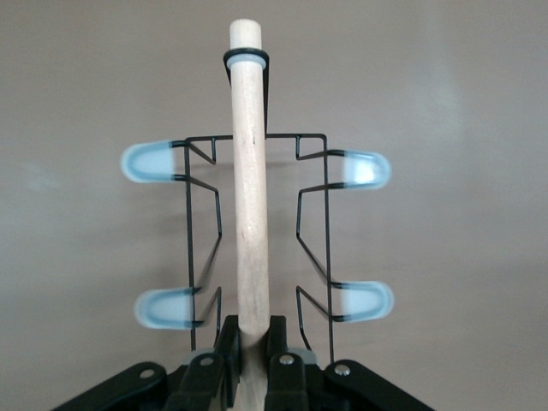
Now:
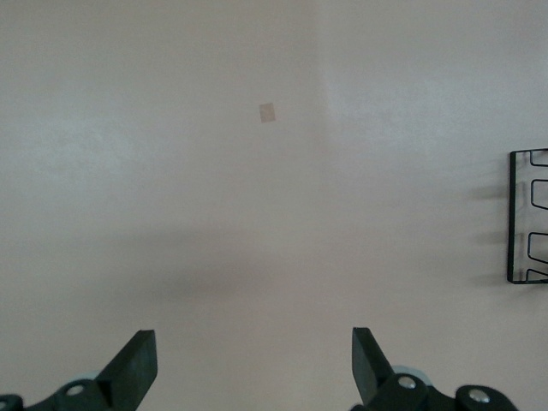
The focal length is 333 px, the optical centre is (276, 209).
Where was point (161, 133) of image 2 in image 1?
out of view
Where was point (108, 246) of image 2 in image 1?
out of view
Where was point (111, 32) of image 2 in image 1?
out of view
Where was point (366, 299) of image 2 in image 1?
out of view
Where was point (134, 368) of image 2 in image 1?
on the gripper
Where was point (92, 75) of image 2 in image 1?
out of view
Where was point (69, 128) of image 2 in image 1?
out of view
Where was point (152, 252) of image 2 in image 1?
out of view
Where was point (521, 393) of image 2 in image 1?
out of view
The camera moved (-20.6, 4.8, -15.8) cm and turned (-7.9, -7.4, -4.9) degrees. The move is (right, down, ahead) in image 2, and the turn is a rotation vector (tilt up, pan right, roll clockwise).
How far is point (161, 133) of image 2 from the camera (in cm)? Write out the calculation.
Match in image 1: out of view, so can't triangulate
Depth by eye ≈ 56.9 cm
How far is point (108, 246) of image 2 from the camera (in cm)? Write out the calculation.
Match in image 1: out of view, so can't triangulate
Depth by eye ≈ 59.7 cm
